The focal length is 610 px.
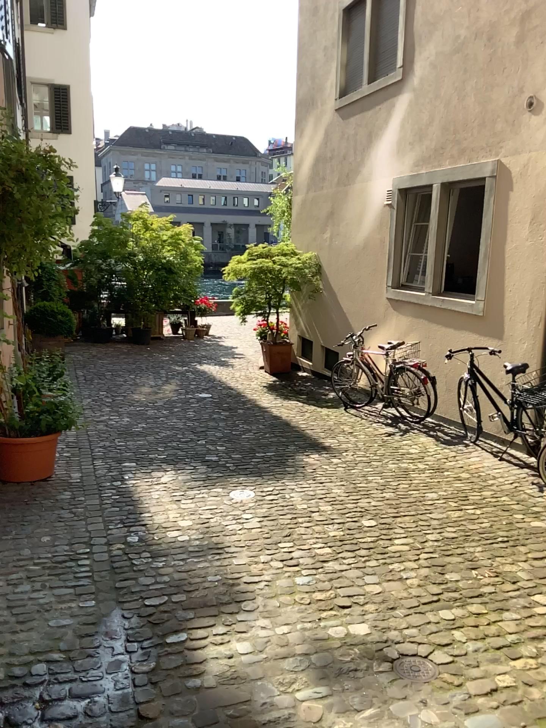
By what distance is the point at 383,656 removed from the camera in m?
2.61

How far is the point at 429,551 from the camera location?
3611 millimetres

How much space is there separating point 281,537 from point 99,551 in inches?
43.0

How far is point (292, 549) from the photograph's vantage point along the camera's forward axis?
3627 millimetres

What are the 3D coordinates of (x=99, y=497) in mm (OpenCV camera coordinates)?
(-1247, 970, 4328)

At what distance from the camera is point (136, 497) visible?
4.35 meters

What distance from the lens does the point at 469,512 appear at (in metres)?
4.24

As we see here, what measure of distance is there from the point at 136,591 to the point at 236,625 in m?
0.60

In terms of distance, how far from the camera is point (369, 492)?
181 inches

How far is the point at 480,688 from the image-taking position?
2.40 metres

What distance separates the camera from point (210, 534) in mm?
3799

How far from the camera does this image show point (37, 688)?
2.35 m

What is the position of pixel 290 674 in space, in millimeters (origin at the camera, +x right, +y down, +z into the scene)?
(65, 1281, 2488)

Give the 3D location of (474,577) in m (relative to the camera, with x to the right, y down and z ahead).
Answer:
(1.09, 1.17, 3.31)

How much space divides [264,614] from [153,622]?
1.72ft
